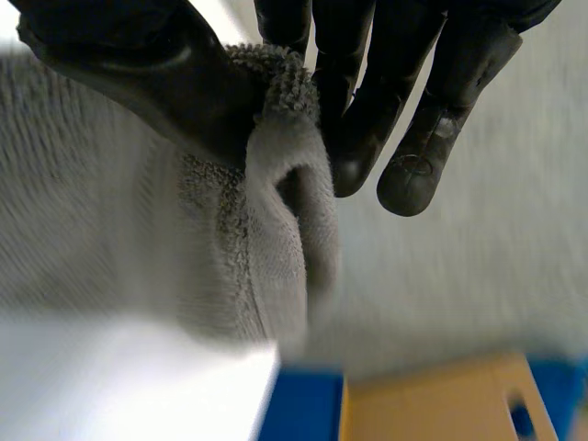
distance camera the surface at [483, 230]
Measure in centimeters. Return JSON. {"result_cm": 67.2}
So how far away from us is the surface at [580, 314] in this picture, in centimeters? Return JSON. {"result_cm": 70.0}
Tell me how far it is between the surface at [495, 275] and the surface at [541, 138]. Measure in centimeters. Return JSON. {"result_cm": 27.5}
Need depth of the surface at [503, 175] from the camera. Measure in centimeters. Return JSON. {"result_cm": 61.9}
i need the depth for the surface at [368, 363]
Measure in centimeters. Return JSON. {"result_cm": 90.6}
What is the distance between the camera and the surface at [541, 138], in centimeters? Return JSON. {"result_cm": 57.5}
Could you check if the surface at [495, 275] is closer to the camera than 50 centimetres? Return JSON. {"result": false}
